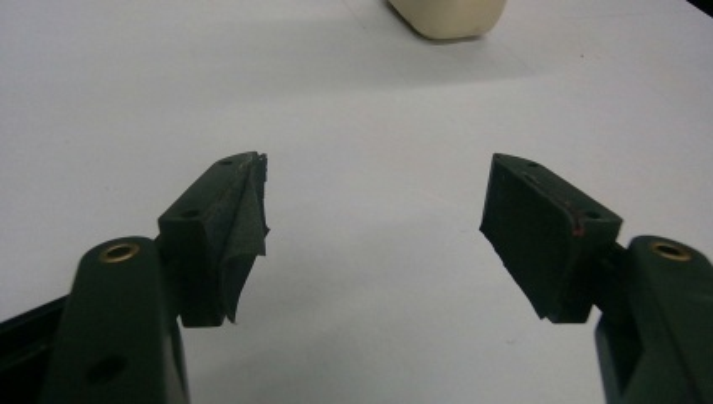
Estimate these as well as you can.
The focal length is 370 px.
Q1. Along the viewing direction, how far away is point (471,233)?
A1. Looking through the camera, point (471,233) is about 18.3 cm away.

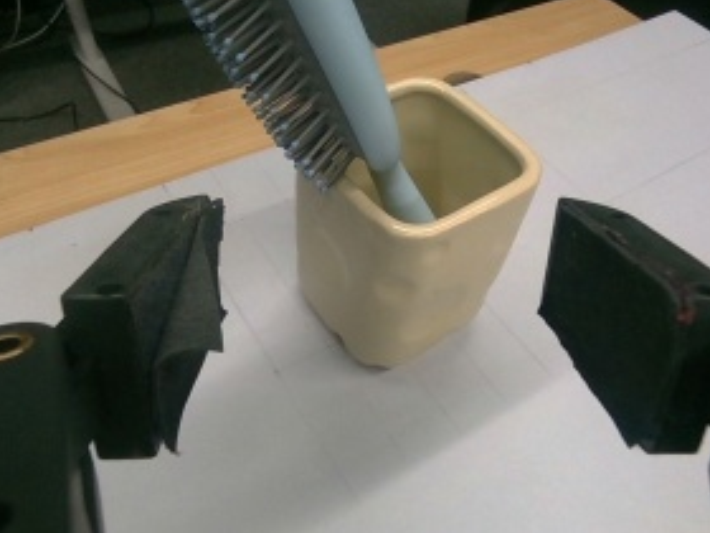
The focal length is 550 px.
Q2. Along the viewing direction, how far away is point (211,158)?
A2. Looking through the camera, point (211,158) is about 39.2 cm away.

